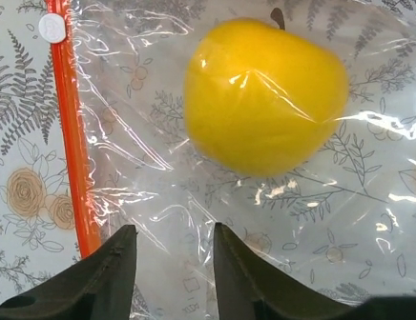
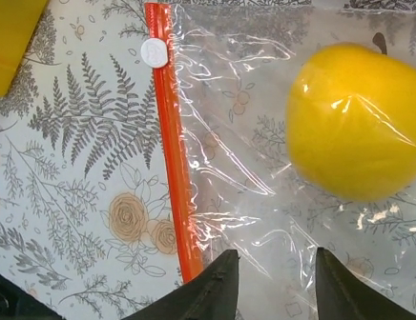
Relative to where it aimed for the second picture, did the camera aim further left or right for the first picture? Right
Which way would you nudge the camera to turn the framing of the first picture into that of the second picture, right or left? Left
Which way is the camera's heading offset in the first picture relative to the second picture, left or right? Right
